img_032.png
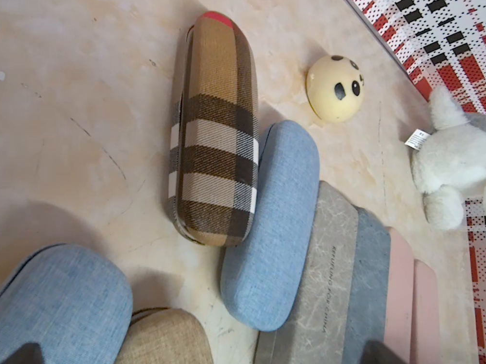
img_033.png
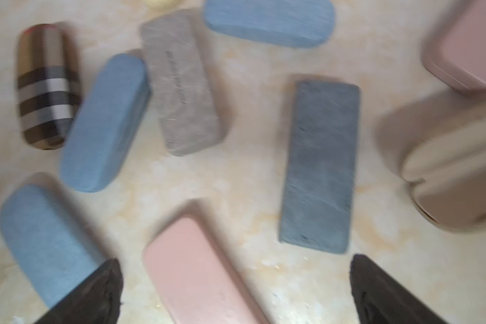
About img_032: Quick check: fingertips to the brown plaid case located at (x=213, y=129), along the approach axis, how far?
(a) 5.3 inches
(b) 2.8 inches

(a)

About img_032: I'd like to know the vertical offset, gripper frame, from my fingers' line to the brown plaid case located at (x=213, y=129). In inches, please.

up by 0.7 inches

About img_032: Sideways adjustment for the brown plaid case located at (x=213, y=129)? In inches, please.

right by 0.4 inches

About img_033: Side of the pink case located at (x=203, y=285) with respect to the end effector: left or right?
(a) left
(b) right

(a)

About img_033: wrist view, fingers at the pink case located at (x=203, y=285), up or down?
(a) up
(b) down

(b)

